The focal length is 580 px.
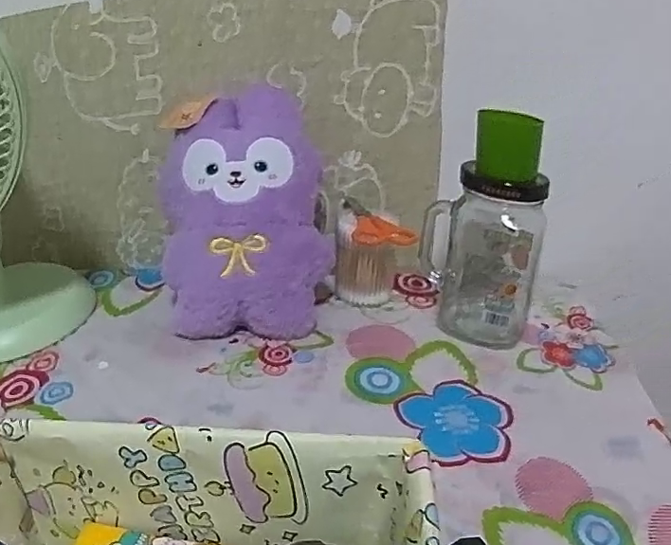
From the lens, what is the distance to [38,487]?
0.23m

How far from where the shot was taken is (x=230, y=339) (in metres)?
0.47

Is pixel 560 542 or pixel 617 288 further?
pixel 617 288

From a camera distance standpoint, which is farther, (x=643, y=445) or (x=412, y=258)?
(x=412, y=258)

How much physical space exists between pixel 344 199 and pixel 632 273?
34.1cm

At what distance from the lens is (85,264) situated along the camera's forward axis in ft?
1.94

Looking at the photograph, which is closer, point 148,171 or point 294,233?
point 294,233

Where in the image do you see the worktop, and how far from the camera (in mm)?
(560, 455), 360 mm

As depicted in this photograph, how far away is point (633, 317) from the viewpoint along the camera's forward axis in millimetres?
635

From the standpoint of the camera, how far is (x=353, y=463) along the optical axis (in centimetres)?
22.3

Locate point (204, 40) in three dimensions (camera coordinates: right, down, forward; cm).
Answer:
(-11.2, -22.1, 50.7)

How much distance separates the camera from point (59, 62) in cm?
50.3

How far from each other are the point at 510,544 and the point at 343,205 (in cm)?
36.7

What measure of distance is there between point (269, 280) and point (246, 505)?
246 mm

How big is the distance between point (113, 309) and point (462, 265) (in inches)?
12.32

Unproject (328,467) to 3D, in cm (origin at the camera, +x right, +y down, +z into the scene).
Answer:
(-0.2, 7.7, 22.3)

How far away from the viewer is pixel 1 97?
13.09 inches

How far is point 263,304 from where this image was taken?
1.506ft

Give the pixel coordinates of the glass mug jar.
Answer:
(491, 265)

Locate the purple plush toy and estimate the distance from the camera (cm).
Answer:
[244, 229], 45.4 cm
